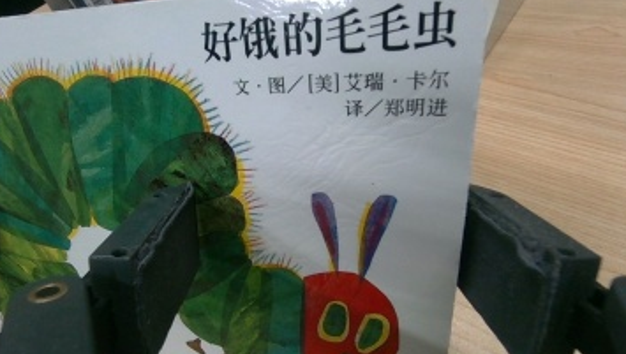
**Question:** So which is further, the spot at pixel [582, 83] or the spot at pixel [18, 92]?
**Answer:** the spot at pixel [582, 83]

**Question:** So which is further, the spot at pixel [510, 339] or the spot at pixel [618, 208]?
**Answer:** the spot at pixel [618, 208]

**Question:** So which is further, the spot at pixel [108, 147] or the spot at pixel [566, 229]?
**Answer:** the spot at pixel [566, 229]

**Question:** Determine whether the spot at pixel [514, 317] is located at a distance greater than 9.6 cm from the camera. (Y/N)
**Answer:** N

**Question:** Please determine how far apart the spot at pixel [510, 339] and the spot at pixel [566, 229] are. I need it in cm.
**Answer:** 10.4 cm

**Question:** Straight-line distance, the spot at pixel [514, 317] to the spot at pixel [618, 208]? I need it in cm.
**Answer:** 12.1 cm

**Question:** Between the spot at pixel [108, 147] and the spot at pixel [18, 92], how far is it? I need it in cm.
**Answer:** 3.2 cm

